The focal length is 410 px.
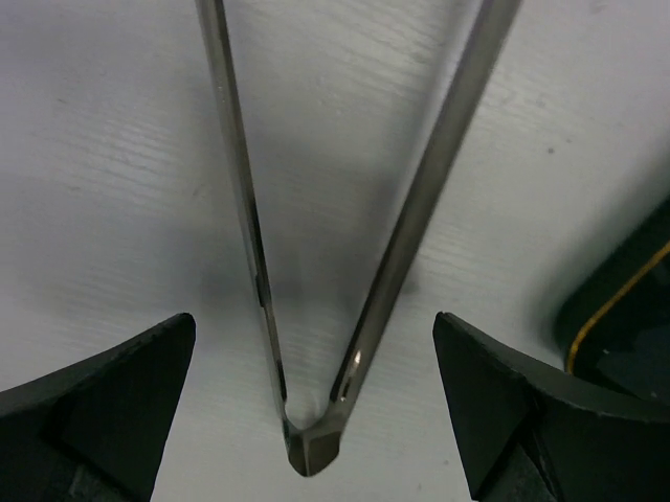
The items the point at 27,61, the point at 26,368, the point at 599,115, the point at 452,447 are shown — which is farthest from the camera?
the point at 452,447

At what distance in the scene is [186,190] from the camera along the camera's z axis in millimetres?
139

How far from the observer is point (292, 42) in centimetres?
12.3

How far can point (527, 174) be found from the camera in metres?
0.146

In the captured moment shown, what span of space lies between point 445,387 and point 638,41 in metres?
0.129

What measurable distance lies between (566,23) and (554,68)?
0.013 meters

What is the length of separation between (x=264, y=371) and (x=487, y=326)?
9.6cm

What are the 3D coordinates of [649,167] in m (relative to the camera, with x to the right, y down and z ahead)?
(0.114, -0.032, 0.149)

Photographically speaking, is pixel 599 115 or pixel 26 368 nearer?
pixel 599 115

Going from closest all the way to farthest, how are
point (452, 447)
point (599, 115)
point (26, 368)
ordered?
point (599, 115) < point (26, 368) < point (452, 447)

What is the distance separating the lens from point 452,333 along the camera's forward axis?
0.428 feet

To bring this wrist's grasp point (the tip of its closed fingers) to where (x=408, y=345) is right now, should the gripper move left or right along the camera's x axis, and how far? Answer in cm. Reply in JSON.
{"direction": "right", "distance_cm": 3.7}

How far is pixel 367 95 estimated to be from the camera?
131mm

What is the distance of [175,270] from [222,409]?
0.070 m

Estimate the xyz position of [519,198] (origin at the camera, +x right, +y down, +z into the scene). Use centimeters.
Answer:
(6.6, -2.1, 15.0)

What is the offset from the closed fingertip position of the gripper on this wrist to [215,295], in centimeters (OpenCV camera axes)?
(-4.0, -0.9, 0.8)

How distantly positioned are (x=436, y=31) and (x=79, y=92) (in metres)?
0.111

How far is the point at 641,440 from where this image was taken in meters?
0.053

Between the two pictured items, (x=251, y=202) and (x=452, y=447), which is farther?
(x=452, y=447)

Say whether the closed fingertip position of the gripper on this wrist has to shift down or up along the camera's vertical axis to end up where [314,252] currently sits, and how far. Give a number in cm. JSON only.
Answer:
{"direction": "up", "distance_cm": 2.5}

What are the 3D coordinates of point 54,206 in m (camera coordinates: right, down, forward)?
(-0.097, -0.016, 0.137)

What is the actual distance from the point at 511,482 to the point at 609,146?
120 mm

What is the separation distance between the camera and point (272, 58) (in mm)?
124

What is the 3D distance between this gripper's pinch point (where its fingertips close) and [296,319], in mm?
18

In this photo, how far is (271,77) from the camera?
4.98 inches

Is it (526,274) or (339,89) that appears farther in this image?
(526,274)

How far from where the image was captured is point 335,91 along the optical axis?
13.0cm
